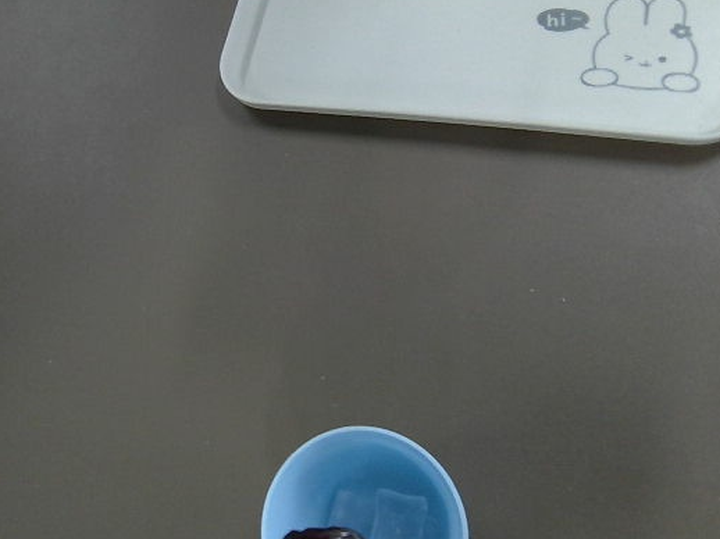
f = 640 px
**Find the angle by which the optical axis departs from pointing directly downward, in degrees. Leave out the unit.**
21

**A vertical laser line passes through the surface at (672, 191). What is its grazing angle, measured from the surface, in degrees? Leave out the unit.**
90

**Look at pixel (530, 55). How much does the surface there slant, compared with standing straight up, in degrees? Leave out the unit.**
90

